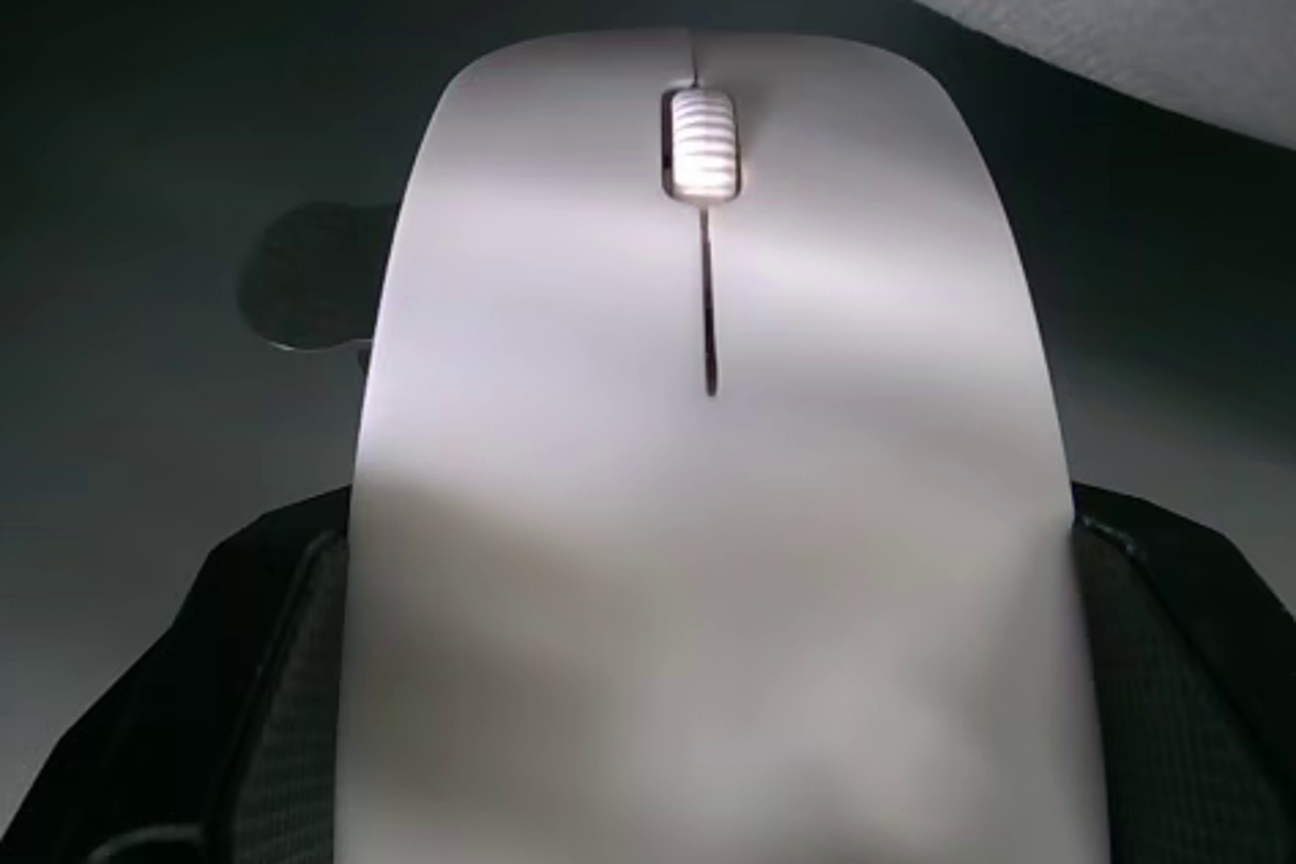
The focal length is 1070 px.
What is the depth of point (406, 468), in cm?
8.2
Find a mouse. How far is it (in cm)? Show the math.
Position in the image: (717, 731)
Opposite edges: (351, 552), (1067, 552)
Size in the image = 1067 - 351 = 716 px
Actual size ~ 5.5 cm
Distance = focal length * actual size / size in the image = 1070 * 5.5 / 716 = 8.2 cm
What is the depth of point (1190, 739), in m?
0.068
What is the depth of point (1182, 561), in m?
0.076
